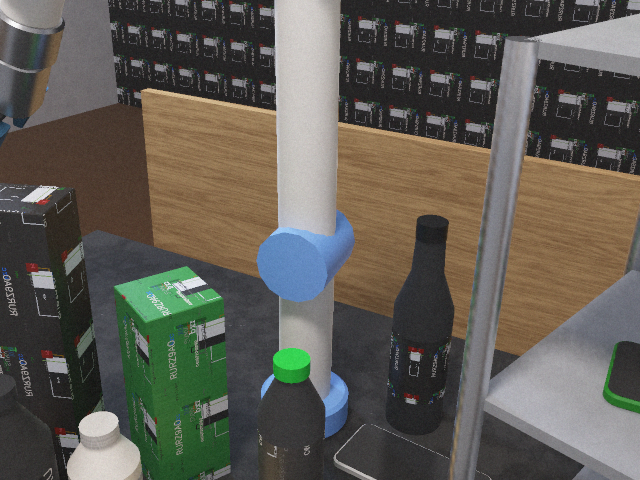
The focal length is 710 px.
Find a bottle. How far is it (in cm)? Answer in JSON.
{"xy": [291, 422], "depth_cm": 57.1}
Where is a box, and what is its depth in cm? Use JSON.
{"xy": [175, 374], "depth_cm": 60.5}
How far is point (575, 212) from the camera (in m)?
0.923
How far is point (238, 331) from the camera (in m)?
0.912
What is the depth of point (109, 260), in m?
1.079
